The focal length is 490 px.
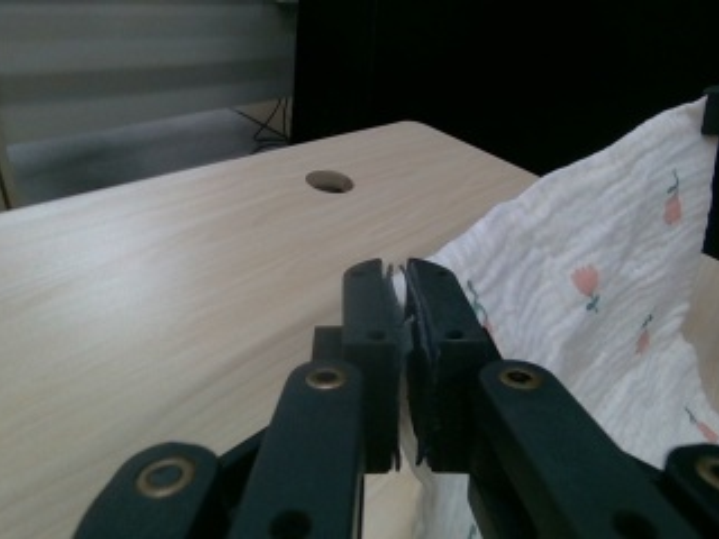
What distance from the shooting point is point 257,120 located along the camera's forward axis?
2.225 meters

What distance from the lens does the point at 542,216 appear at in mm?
205

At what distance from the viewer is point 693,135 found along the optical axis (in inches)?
10.07

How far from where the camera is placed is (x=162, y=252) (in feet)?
1.158

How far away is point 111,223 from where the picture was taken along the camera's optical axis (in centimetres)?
36.9

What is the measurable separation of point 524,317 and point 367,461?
130 millimetres

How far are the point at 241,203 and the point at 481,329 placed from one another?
37.5 cm

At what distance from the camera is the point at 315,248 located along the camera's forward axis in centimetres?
39.3

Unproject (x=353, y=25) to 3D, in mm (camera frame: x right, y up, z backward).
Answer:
(-14, 595, -1182)

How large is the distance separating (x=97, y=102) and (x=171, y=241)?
4.076 ft

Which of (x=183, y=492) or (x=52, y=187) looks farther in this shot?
(x=52, y=187)

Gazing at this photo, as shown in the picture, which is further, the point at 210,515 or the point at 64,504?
the point at 64,504

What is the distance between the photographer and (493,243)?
0.613ft

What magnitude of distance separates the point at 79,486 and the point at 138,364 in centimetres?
7.2

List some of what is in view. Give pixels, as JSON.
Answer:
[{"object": "cloth", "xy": [592, 279]}]

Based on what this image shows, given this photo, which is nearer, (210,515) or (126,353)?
(210,515)

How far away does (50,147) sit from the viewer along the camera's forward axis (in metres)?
1.708

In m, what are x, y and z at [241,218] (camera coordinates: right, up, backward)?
(-0.099, 0.043, -0.407)
